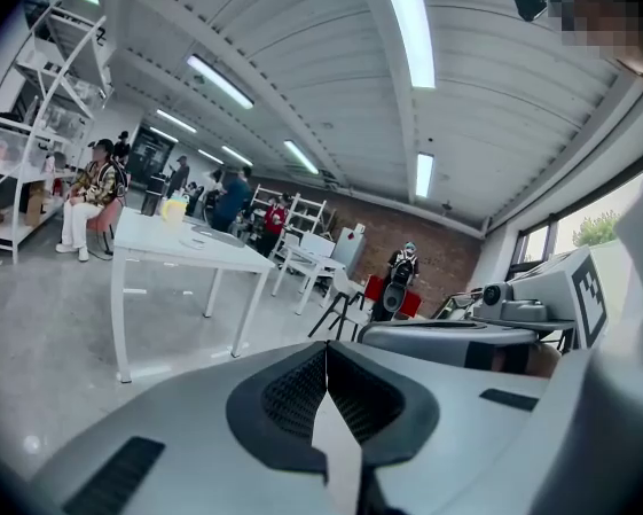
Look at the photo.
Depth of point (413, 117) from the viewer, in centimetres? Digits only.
154.6
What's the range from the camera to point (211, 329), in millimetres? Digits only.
1235
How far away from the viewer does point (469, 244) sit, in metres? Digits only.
3.193
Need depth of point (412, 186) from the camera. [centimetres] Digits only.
297.5
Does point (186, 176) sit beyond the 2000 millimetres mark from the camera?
Yes
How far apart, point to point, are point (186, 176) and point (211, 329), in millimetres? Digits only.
4151
